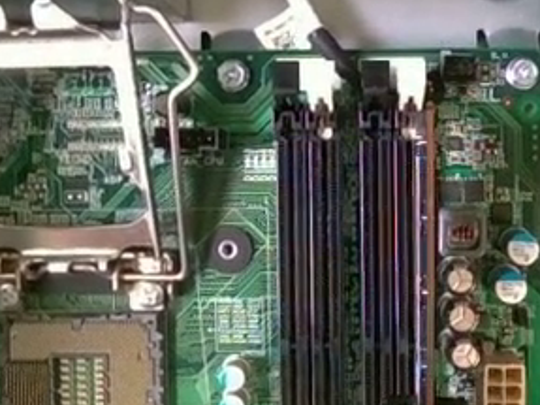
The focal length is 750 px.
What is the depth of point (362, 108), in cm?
17.6
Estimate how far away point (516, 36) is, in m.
0.195
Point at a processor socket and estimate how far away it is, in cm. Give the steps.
Location: (83, 398)
Endpoints: (2, 397), (162, 397)
Apparent span = 162 − 2 = 160 px
Actual span ≈ 4.0 cm
Depth = focal length × actual span ÷ apparent span = 750 × 4.0 ÷ 160 = 18.8 cm
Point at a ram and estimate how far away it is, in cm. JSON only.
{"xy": [422, 294], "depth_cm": 17.7}
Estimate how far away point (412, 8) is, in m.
0.195
